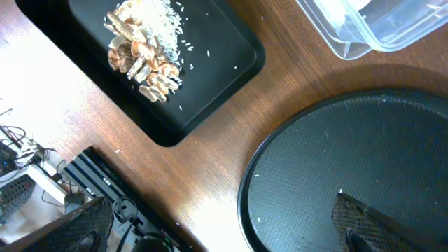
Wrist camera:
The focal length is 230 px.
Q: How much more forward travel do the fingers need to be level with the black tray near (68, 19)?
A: 27.1 cm.
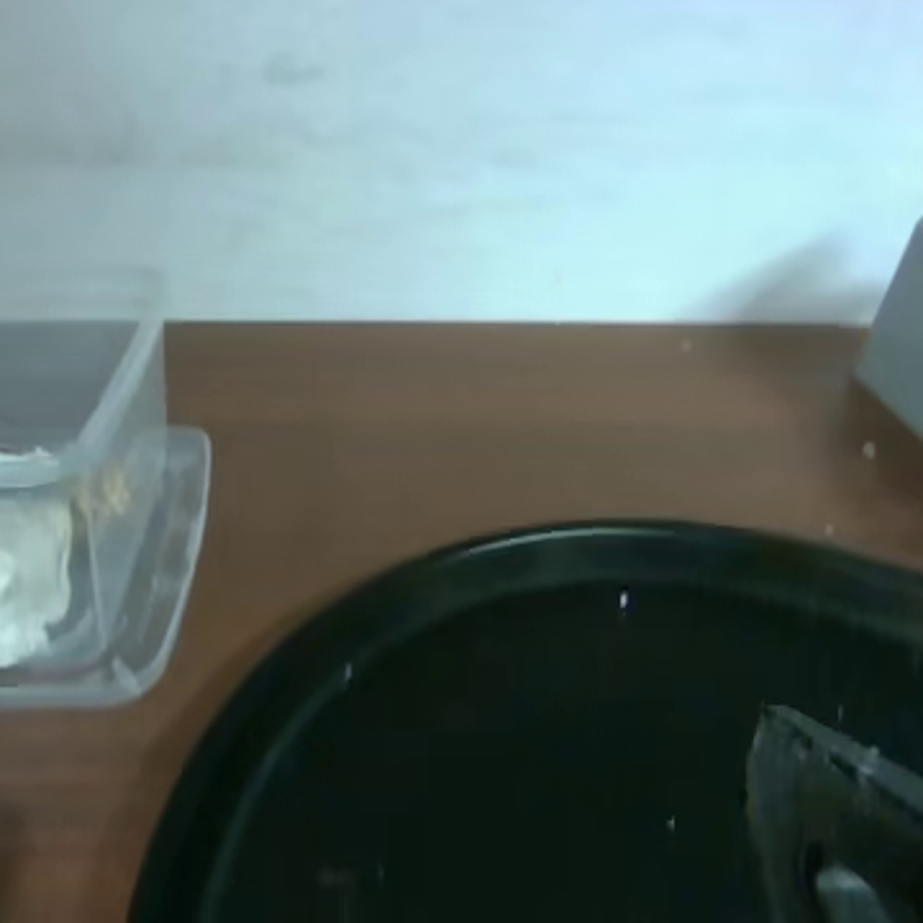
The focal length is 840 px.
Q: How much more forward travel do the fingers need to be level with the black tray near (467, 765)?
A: 14.0 cm.
